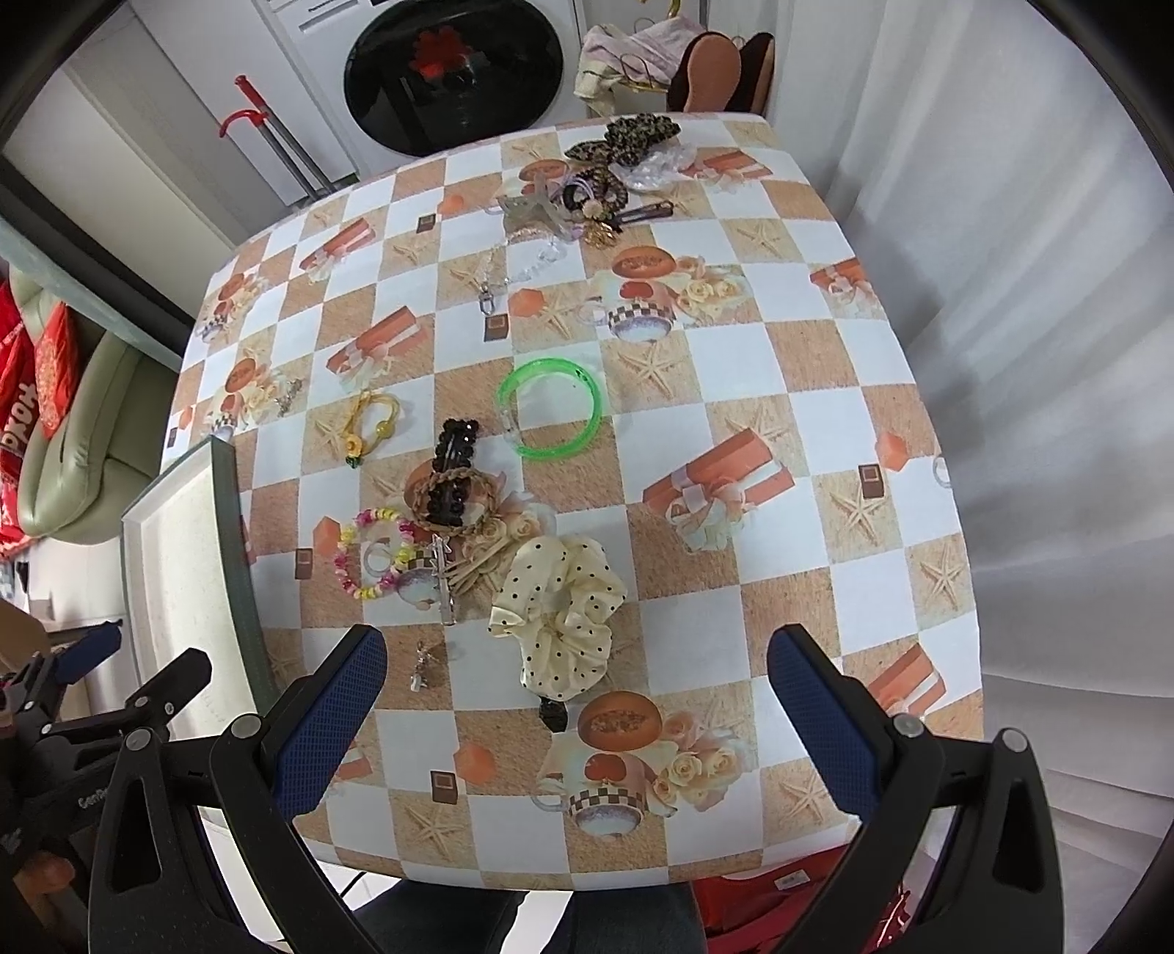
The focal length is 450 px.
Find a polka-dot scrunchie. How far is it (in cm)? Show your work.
Position in the image: (566, 610)
Opposite edges: (534, 693), (575, 536)
Size in the image = √((575 - 534)² + (693 - 536)²) = 162 px
True size ≈ 9.4 cm
Distance = focal length · true size / size in the image = 450 · 9.4 / 162 = 26.1 cm
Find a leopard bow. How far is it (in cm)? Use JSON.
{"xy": [632, 140], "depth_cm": 32.9}
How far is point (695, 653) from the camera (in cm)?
26.9
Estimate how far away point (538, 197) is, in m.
0.339
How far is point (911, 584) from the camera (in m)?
0.253
